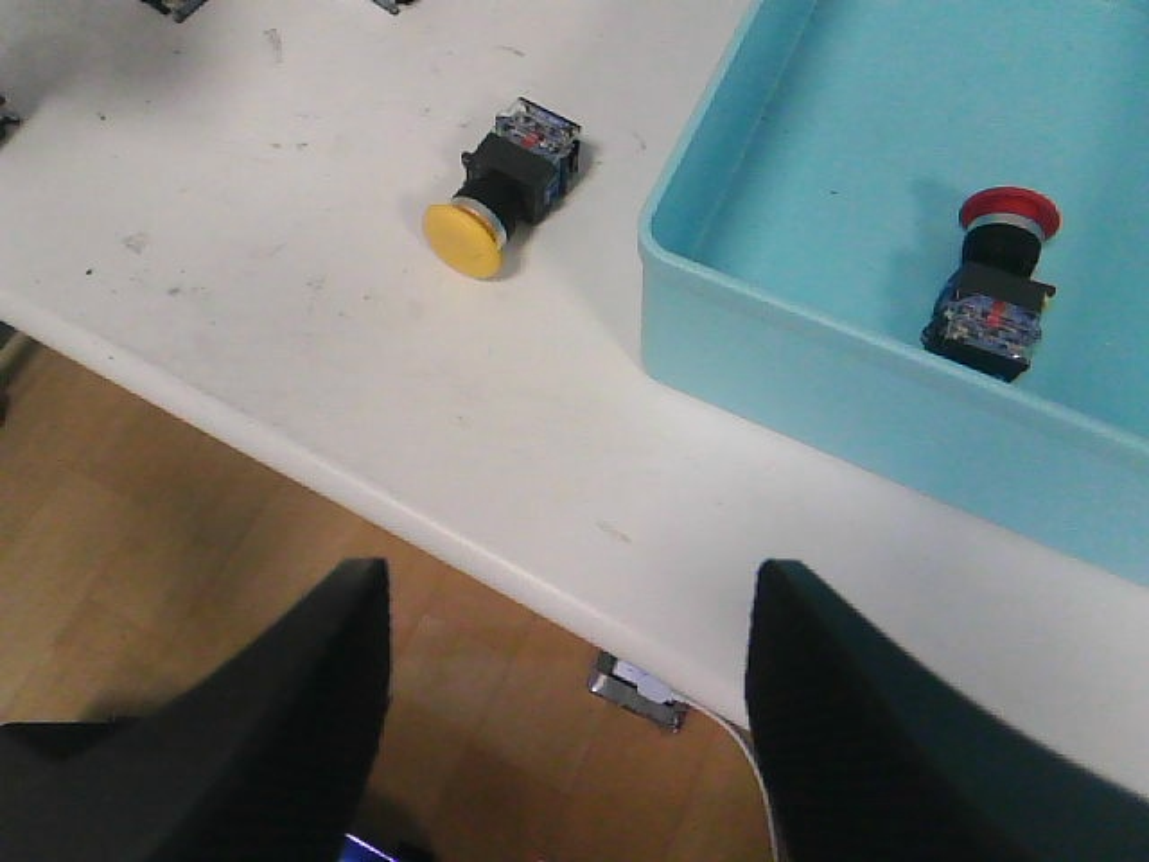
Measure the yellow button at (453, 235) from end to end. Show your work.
True span ~ 3.7 cm
Opposite edges: (424, 221), (502, 260)
Span in pixels = sqrt((502 - 424)**2 + (260 - 221)**2) = 87 px
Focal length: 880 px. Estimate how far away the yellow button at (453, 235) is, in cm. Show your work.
Depth = focal length * true span / span in pixels = 880 * 3.7 / 87 = 37.4 cm
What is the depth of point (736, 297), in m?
0.278
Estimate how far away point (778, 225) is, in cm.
40.3
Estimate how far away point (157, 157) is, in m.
0.408
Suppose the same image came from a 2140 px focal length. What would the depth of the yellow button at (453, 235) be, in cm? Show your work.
Depth = focal length * true span / span in pixels = 2140 * 3.7 / 87 = 91.0 cm
